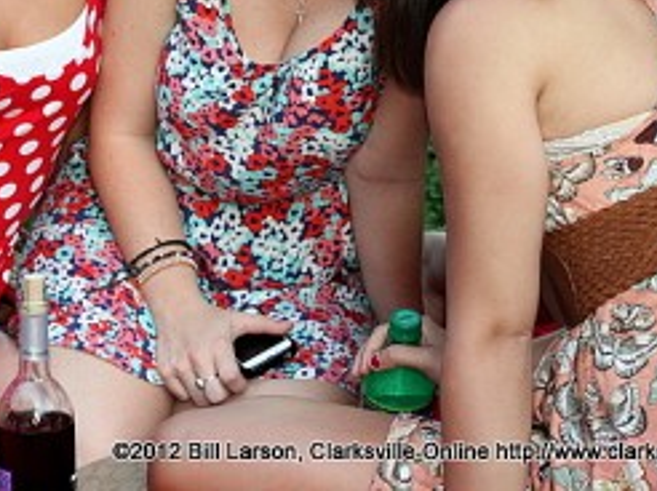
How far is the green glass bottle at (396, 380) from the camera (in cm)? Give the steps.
Endpoints: (398, 309), (398, 414)
Actual span ≈ 15.8 cm
Span in pixels = 414 - 309 = 105 px
Focal length ≈ 2180 px
Depth = focal length × actual span / span in pixels = 2180 × 15.8 / 105 = 328.0 cm
